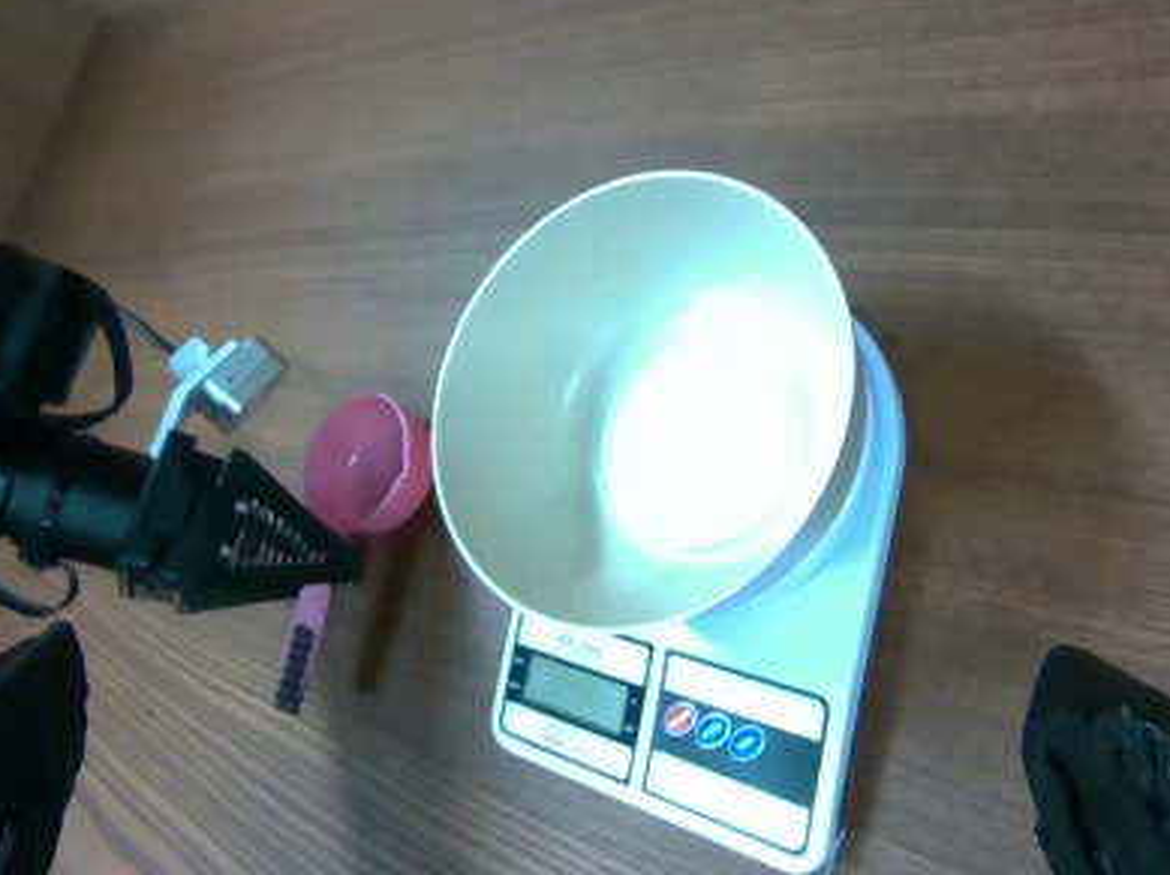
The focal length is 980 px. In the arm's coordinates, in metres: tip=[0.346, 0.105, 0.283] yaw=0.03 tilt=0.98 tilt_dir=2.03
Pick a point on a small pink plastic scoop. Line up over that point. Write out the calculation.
Small pink plastic scoop: at (365, 464)
Going straight down, the gripper lands at: (1030, 754)
Gap right in the image ≈ -0.298 m
Gap up in the image ≈ 0.143 m
Image right, in the arm's axes = (cos(yaw), sin(yaw)) = (cos(0.03), sin(0.03)) = (1.000, 0.030)
Image up, in the arm's axes = (-sin(yaw), cos(yaw)) = (-0.030, 1.000)
Move = gap right × image right + gap up × image up = -0.298 × (1.000, 0.030) + 0.143 × (-0.030, 1.000) = (-0.302, 0.134) m
Target = tip + move = (0.346, 0.105) + (-0.302, 0.134) = (0.044, 0.239) m
Distance to move = √((-0.302)² + 0.134²) = 0.330 m
Lined up already (within 0.02 m)? 0.330 ≥ 0.02, so no
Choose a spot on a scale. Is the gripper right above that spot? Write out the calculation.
Scale: at (693, 714)
Going straight down, the gripper lands at: (1030, 754)
Gap right in the image ≈ -0.116 m
Gap up in the image ≈ 0.015 m
Image right, in the arm's axes = (cos(yaw), sin(yaw)) = (cos(0.03), sin(0.03)) = (1.000, 0.030)
Image up, in the arm's axes = (-sin(yaw), cos(yaw)) = (-0.030, 1.000)
Move = gap right × image right + gap up × image up = -0.116 × (1.000, 0.030) + 0.015 × (-0.030, 1.000) = (-0.116, 0.012) m
Target = tip + move = (0.346, 0.105) + (-0.116, 0.012) = (0.230, 0.117) m
Distance to move = √((-0.116)² + 0.012²) = 0.117 m
Lined up (within 0.02 m)? 0.117 ≥ 0.02, so no
